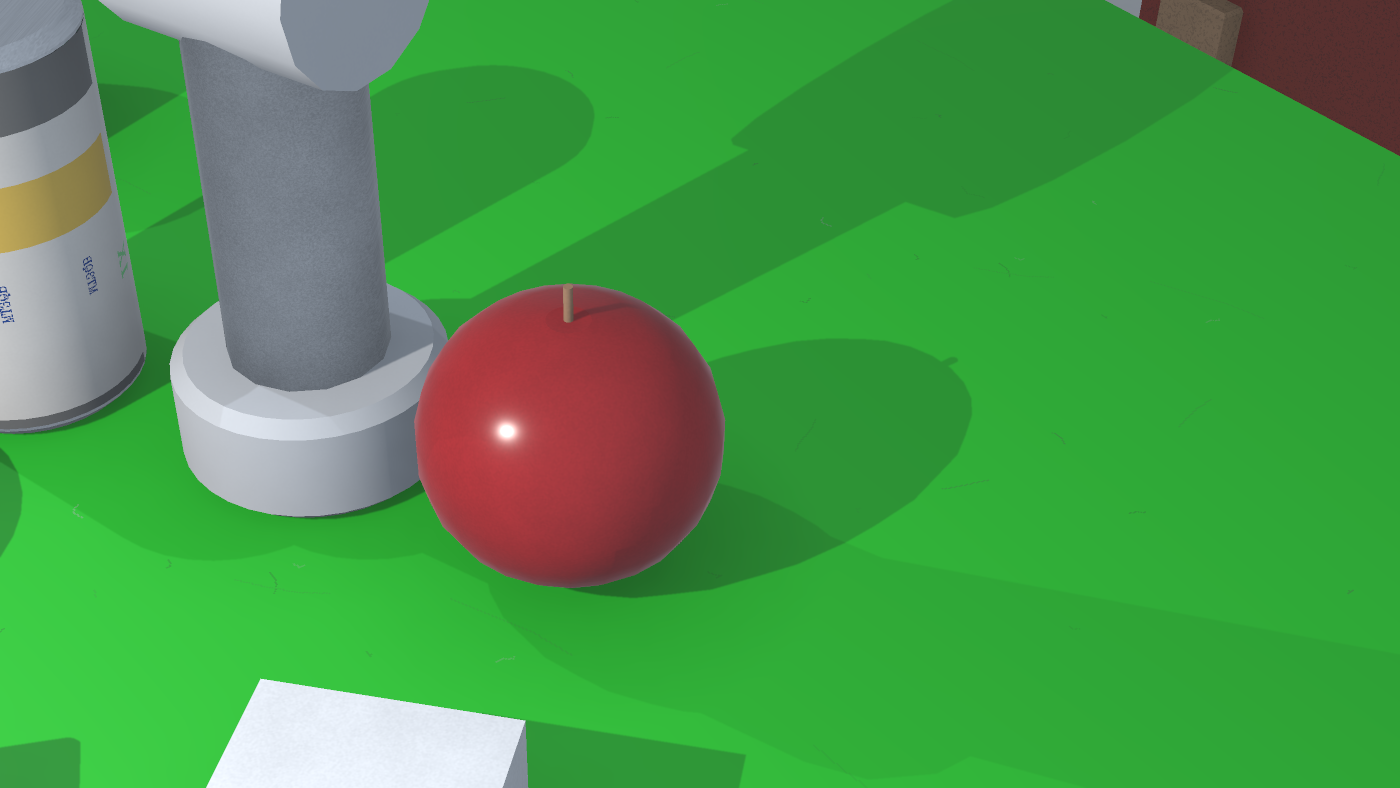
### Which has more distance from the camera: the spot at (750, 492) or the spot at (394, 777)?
The spot at (750, 492).

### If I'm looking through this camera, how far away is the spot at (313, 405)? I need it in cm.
Approximately 51.5 centimetres.

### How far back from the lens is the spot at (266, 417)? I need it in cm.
Approximately 51.0 centimetres.

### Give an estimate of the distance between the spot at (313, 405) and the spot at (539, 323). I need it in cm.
Approximately 7.6 centimetres.

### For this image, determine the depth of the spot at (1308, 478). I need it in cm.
Approximately 55.7 centimetres.

